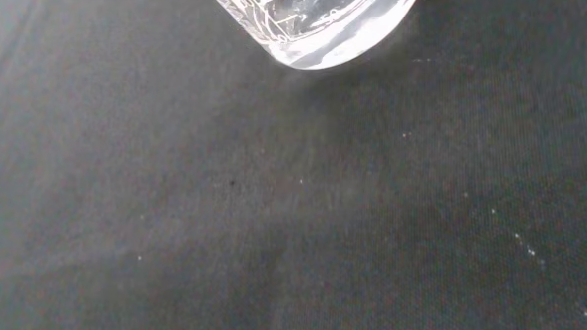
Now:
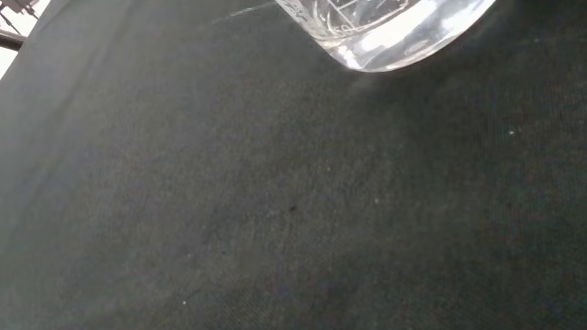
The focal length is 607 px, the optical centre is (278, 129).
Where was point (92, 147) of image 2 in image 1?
[37, 106]
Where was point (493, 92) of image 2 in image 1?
[393, 100]
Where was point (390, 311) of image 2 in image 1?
[308, 269]
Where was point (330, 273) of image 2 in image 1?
[263, 238]
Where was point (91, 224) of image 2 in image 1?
[43, 183]
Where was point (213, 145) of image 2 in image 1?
[160, 118]
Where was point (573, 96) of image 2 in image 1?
[449, 110]
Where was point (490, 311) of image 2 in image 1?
[379, 272]
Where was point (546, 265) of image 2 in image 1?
[419, 240]
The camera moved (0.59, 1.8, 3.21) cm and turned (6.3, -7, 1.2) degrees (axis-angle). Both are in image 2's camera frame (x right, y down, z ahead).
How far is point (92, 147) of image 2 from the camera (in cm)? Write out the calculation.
Match in image 1: (37, 106)
Lens distortion: small
Without the rotation = (37, 106) rotated by (-6.3, 7, -1.2) degrees = (119, 177)
Disparity in y = 177 - 147 = 30 px
Pixels from centre = 177 - 129 = 48 px
Depth = (focal length * move down - pixels from centre * move ahead) / disparity = (607 * 1.8 - 48 * 3.21) / 30 = (1092.6 - 154.08) / 30 = 938.52 / 30 = 31.3 cm
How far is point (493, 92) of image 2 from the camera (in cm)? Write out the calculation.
Match in image 1: (393, 100)
Lens distortion: small
Without the rotation = (393, 100) rotated by (-6.3, 7, -1.2) degrees = (472, 164)
Disparity in y = 164 - 92 = 72 px
Pixels from centre = 164 - 129 = 35 px
Depth = (focal length * move down - pixels from centre * move ahead) / disparity = (607 * 1.8 - 35 * 3.21) / 72 = (1092.6 - 112.35) / 72 = 980.25 / 72 = 13.6 cm
